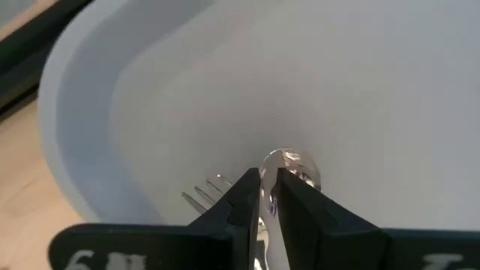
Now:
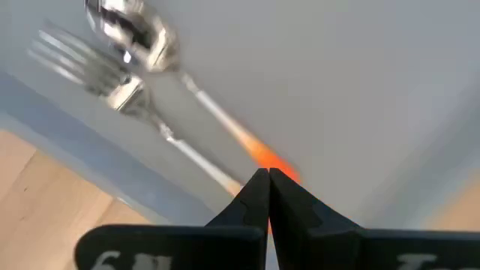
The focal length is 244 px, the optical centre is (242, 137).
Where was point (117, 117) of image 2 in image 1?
hidden
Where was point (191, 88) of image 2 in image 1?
hidden
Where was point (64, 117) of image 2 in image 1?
hidden
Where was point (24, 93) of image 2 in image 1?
[146, 198]
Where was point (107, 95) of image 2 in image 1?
hidden
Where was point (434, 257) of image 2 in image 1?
on the gripper
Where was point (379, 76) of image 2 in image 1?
out of view
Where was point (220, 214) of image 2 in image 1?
on the gripper
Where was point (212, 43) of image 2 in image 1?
[356, 202]
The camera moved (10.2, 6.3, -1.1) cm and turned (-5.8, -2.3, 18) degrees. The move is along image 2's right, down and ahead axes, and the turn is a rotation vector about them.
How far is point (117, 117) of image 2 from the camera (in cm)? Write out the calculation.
Same point in image 1: hidden, so can't triangulate
Depth by eye ≈ 16.4 cm
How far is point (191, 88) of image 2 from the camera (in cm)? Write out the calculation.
Same point in image 1: hidden, so can't triangulate
Depth by eye ≈ 16.4 cm
